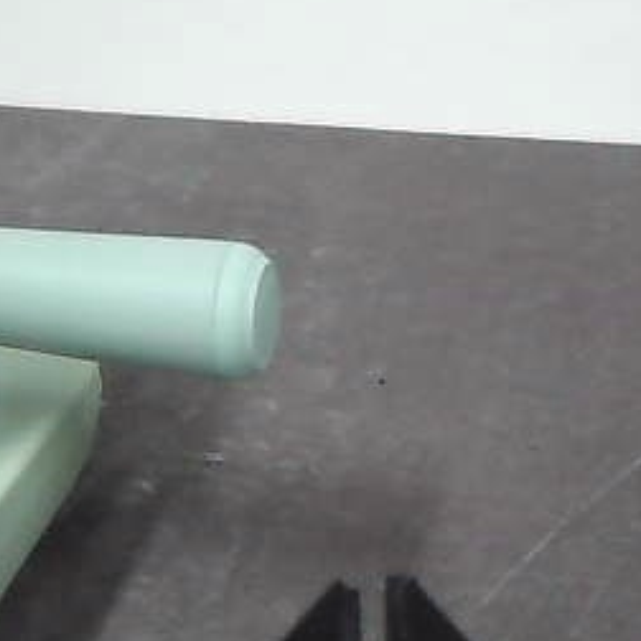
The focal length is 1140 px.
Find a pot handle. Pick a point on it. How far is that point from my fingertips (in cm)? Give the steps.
Where the fingertips would meet: at (375, 620), depth ≈ 12.3 cm
Pot handle: at (179, 303), depth ≈ 24.9 cm
Forward = object depth − fingertip depth = 24.9 − 12.3 = 12.6 cm
Right of the fingertips ≈ -4.2 cm
Down from the fingertips ≈ -3.9 cm
Distance = √(forward² + right² + down²) = √(12.6² + (-4.2)² + (-3.9)²) = 13.8 cm
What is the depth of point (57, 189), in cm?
62.4
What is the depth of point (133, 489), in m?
0.383
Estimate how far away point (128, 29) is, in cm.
72.2
